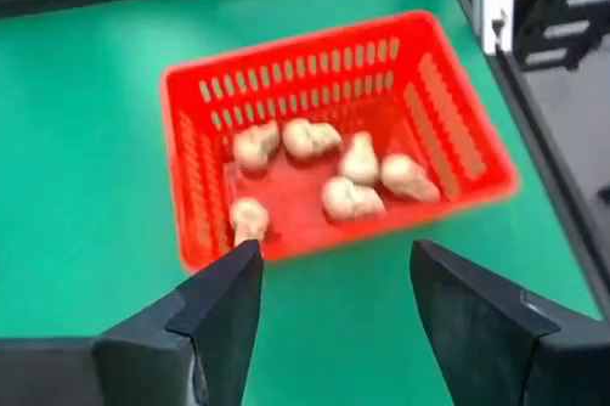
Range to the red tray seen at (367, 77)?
The depth of the red tray seen at (367, 77) is 238 millimeters.
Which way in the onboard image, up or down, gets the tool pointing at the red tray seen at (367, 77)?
To point straight at the red tray seen at (367, 77), the robot's hand shifts in its camera picture up.
